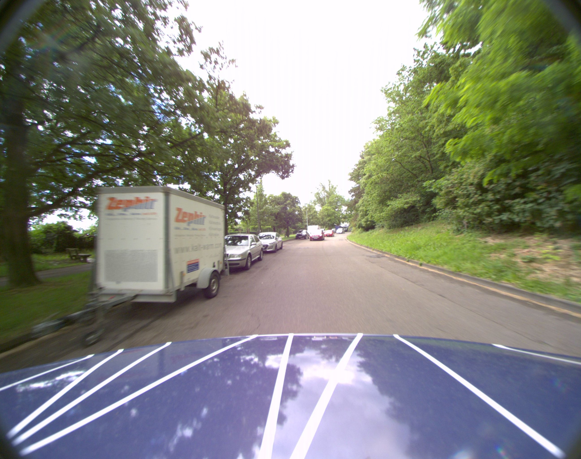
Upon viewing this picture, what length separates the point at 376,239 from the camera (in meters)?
18.6

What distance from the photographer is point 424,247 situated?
33.5 feet

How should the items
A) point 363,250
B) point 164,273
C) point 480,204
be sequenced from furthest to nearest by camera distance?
point 363,250 > point 480,204 > point 164,273

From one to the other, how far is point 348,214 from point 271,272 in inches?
2985

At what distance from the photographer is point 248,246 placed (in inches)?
390

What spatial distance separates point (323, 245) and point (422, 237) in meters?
10.8

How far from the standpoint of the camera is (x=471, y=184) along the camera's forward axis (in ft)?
24.4

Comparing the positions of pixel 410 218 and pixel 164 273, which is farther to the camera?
pixel 410 218

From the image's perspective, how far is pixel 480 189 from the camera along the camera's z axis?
24.2 feet

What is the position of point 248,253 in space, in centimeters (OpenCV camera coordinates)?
(-177, 88, 845)

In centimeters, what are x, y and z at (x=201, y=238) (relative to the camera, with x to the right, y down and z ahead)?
(-214, 16, 485)

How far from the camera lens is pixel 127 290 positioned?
356 cm

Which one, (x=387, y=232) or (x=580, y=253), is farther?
(x=387, y=232)

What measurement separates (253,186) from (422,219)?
53.4ft

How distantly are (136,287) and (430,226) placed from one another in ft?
55.1

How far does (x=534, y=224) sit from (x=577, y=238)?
834 mm

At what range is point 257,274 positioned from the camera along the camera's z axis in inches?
313

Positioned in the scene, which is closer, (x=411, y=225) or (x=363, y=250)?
(x=363, y=250)

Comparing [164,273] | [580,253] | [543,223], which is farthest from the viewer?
[543,223]

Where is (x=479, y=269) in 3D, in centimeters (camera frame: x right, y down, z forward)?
(555, 112, 603)

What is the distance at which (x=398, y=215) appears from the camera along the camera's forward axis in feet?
60.8

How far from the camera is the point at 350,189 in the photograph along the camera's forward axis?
110 feet

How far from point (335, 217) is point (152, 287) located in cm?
7301
